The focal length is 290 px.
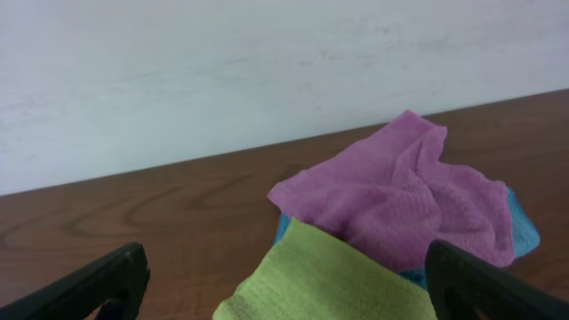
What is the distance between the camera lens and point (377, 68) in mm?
443

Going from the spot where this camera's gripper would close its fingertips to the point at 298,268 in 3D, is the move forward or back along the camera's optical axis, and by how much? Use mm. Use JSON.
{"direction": "forward", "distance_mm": 200}

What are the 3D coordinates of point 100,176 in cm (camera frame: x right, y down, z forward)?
(-33.5, 3.3, 53.0)

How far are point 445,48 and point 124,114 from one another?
1.667 ft

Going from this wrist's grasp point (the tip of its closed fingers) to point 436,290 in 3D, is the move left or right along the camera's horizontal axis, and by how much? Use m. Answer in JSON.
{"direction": "right", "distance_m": 0.049}

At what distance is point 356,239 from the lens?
1.022ft

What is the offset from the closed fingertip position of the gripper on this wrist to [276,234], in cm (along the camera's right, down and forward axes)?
(-0.8, 6.5, 28.6)

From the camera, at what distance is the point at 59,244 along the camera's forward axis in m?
0.423

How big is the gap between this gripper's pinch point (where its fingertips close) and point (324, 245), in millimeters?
216

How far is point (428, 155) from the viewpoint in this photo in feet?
1.321

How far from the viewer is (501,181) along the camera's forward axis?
38.6 cm

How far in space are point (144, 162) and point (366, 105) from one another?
406mm

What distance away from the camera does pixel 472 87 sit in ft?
1.590

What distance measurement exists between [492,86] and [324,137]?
296mm

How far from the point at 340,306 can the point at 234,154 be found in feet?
1.055

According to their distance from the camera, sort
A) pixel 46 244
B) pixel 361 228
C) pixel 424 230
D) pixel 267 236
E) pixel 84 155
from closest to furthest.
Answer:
pixel 424 230 → pixel 361 228 → pixel 267 236 → pixel 46 244 → pixel 84 155

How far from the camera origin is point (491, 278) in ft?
0.221

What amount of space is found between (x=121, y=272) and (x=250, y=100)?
0.400 metres

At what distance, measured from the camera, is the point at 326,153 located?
48.2 cm

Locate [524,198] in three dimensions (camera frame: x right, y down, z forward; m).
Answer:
(0.308, 0.051, 0.362)

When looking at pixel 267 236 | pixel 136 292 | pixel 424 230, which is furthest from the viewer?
pixel 267 236

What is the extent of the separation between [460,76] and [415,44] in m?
0.109

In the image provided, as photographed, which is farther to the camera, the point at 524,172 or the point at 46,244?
the point at 46,244

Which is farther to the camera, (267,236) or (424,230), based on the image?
(267,236)

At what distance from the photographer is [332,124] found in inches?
19.92

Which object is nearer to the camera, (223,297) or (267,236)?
(223,297)

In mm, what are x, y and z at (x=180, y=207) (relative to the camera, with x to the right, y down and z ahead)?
(-154, 75, 441)
